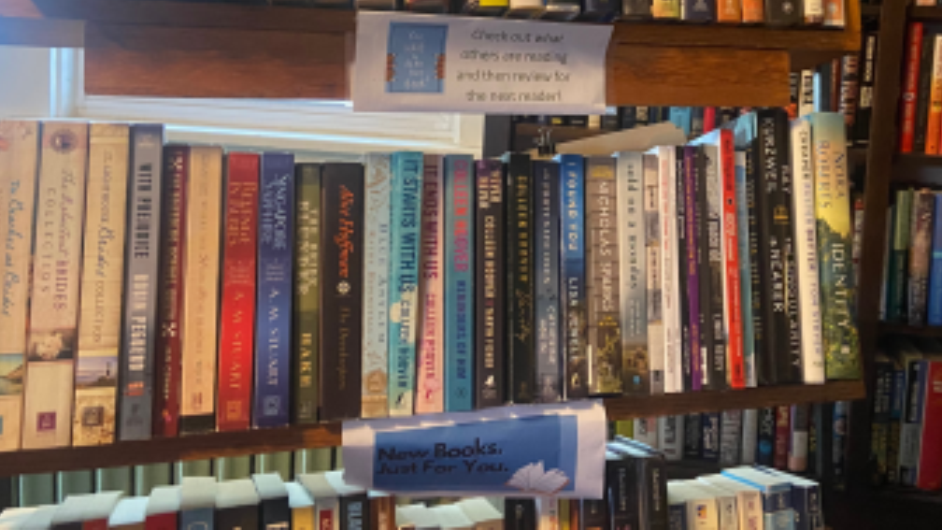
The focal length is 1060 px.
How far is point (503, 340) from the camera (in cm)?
78.4
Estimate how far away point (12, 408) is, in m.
0.674
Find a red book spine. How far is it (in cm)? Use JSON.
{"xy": [172, 293], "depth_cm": 71.7}
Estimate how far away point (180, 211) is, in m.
0.726
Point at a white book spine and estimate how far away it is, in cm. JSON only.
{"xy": [54, 287], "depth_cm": 69.2}
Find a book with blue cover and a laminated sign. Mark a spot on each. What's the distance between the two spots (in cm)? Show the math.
Book with blue cover: pixel (273, 290), depth ≈ 73.6 cm
Laminated sign: pixel (483, 452), depth ≈ 76.0 cm
Difference across the image ≈ 18.7 cm
Depth difference = 76.0 - 73.6 = 2.4 cm
Straight-line distance = √(difference across the image² + depth difference²) = √(18.7² + 2.4²) = 18.9 cm
